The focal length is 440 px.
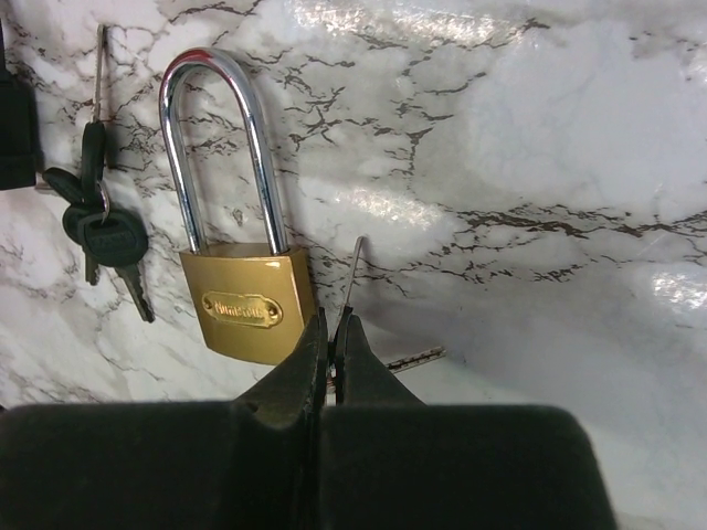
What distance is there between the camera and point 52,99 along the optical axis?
0.196m

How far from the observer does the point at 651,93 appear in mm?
97

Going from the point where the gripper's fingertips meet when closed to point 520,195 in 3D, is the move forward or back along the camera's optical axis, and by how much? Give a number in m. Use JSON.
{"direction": "back", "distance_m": 0.030}

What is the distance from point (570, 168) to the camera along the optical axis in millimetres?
110

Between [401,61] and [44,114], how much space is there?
0.180 meters

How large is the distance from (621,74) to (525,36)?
2.4cm

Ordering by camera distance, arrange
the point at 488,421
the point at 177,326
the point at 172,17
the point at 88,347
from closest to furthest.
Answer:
1. the point at 488,421
2. the point at 172,17
3. the point at 177,326
4. the point at 88,347

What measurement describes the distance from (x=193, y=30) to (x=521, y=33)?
0.354 ft

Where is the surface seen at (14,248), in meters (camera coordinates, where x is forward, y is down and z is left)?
(0.266, -0.011, 0.212)

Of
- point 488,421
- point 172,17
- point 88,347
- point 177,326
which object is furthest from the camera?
point 88,347

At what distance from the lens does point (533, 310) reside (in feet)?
0.423

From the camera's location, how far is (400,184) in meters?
0.134

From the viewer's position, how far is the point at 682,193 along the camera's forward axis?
102 millimetres

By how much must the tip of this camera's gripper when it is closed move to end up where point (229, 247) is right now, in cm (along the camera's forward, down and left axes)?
(2.1, -2.7, 4.4)

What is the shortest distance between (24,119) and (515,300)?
0.744ft

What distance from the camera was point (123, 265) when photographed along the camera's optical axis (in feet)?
0.658

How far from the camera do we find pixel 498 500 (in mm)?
30

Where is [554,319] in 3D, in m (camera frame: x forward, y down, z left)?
(0.127, 0.015, -0.058)

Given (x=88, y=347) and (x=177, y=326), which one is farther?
(x=88, y=347)

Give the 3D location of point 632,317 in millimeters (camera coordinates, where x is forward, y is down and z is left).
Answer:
(117, 14, -75)

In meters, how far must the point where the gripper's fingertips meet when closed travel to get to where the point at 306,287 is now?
0.019

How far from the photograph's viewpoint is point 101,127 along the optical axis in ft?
0.573

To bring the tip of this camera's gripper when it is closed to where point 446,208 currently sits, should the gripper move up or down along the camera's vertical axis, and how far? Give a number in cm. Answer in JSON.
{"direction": "up", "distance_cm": 3.7}

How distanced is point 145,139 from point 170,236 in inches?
1.66

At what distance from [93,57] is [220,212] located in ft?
0.270

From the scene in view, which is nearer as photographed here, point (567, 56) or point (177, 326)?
point (567, 56)

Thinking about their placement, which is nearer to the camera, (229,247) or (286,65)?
(286,65)
